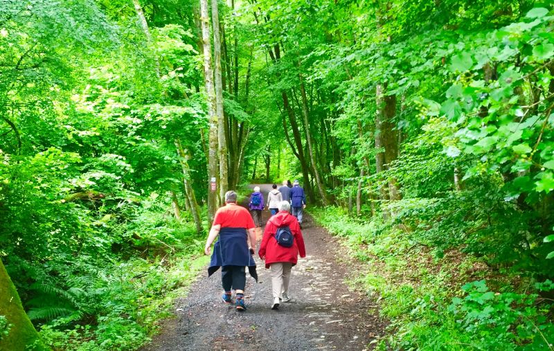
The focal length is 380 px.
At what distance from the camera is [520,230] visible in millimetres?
4805

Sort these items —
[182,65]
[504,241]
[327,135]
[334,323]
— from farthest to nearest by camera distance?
[327,135] → [182,65] → [334,323] → [504,241]

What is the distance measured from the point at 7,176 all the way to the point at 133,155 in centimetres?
605

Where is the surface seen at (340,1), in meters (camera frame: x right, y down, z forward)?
(1.18, -3.24, 7.03)

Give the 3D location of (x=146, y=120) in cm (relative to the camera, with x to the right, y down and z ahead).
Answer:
(-439, -186, 1273)

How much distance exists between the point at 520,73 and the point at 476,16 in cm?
404

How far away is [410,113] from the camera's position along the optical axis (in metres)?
6.00

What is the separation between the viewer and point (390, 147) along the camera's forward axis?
32.4 feet

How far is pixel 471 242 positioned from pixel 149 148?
32.5ft

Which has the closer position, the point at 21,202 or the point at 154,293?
the point at 21,202

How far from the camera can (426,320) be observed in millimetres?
5117

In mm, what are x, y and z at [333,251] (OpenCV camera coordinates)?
(1780, 2403, 11953)

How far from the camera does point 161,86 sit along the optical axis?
11297mm

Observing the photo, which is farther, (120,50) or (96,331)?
(120,50)

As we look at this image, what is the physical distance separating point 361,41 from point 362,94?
1.22 metres

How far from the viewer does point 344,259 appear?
10.5 meters

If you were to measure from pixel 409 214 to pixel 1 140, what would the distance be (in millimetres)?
8302

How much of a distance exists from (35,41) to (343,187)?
1689 centimetres

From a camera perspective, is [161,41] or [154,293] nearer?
[154,293]

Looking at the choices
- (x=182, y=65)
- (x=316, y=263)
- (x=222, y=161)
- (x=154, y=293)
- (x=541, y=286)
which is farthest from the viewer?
(x=182, y=65)

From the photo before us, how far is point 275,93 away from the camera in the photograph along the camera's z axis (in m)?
21.1

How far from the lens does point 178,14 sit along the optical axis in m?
19.0

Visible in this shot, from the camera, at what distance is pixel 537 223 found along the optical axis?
449 centimetres
